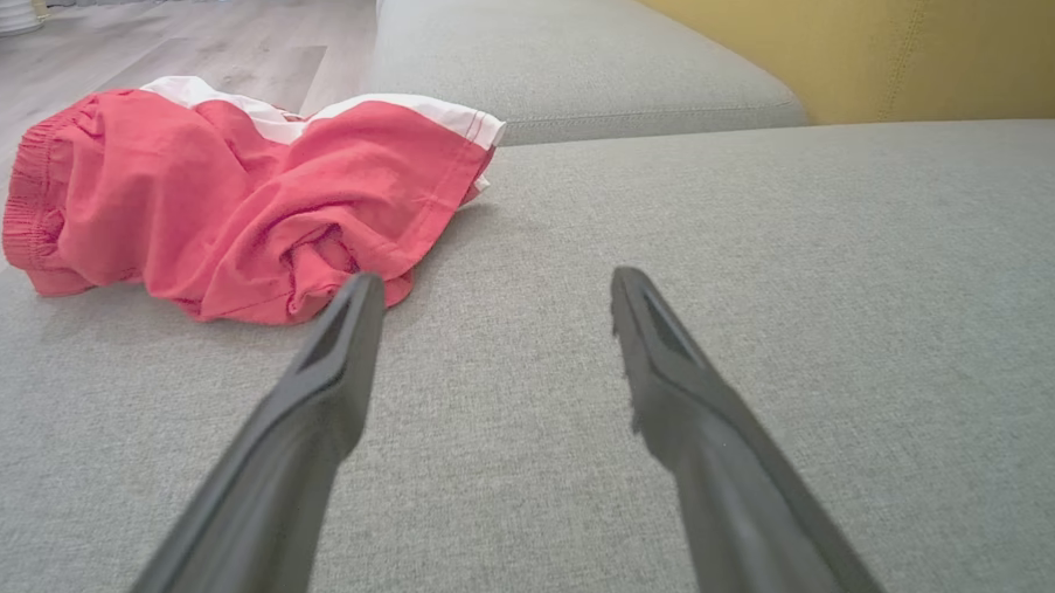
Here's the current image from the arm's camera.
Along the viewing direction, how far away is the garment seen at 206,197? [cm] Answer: 30.5 cm
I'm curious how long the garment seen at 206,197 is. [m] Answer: 0.232 m
